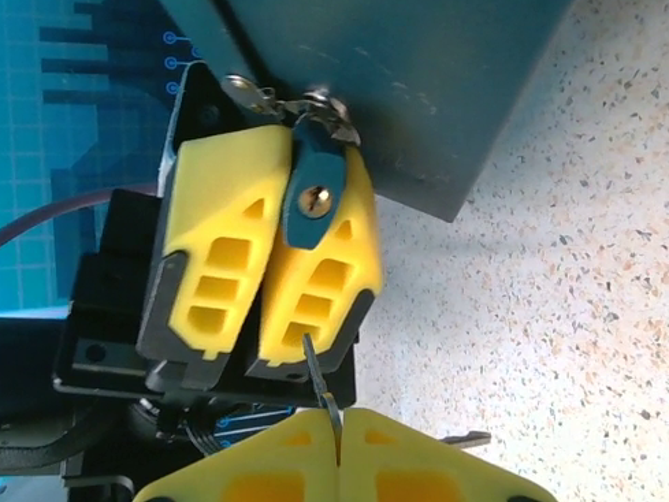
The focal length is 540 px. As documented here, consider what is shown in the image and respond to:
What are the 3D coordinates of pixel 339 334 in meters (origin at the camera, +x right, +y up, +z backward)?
(0.002, -0.024, -0.156)

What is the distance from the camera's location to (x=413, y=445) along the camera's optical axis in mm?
76

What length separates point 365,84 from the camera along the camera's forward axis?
113 mm

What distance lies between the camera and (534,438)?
256 millimetres

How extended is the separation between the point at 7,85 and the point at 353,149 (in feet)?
2.432

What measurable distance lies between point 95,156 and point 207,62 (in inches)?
26.57

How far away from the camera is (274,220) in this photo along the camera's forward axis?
0.129m

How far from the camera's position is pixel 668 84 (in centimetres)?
17.8

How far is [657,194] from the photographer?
0.185m

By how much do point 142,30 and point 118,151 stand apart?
17.8 cm

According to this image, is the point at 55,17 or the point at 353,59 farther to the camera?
the point at 55,17

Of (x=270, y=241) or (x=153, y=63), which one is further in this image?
(x=153, y=63)

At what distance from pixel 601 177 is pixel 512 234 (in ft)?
0.200

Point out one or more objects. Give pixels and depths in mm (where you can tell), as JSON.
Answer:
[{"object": "padlock", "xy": [319, 196], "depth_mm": 124}, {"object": "key", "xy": [322, 385]}, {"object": "box", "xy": [412, 29], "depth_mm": 88}]

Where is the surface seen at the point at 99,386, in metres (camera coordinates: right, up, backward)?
(-0.074, -0.043, -0.168)

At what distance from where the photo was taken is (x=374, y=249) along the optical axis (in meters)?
0.140

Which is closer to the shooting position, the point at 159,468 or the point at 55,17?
the point at 159,468

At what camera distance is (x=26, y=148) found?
704 mm
